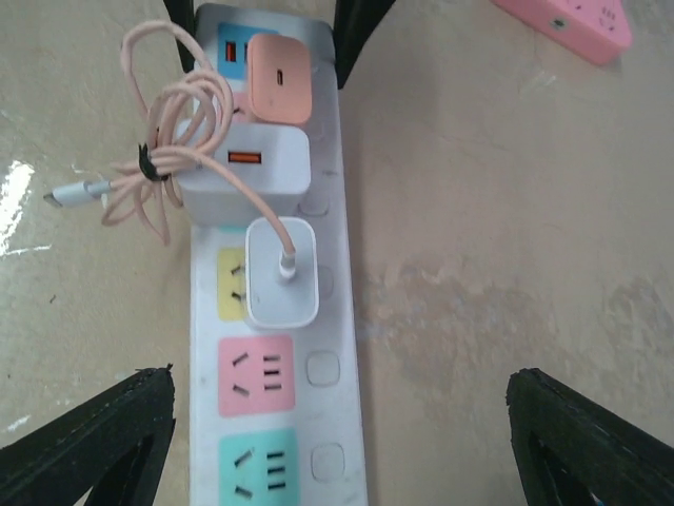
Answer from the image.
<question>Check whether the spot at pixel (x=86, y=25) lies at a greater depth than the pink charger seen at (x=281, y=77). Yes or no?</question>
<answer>yes</answer>
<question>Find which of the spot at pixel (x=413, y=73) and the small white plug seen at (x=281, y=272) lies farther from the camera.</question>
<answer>That's the spot at pixel (x=413, y=73).</answer>
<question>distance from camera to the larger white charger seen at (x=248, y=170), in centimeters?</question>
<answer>The camera is 15.1 cm from the larger white charger seen at (x=248, y=170).</answer>
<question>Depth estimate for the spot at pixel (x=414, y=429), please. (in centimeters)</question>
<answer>It's about 24.4 cm away.</answer>
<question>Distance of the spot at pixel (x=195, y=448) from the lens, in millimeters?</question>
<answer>Its depth is about 170 mm.</answer>
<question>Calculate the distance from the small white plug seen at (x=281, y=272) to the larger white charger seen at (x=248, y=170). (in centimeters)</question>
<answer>Looks like 3.9 cm.</answer>
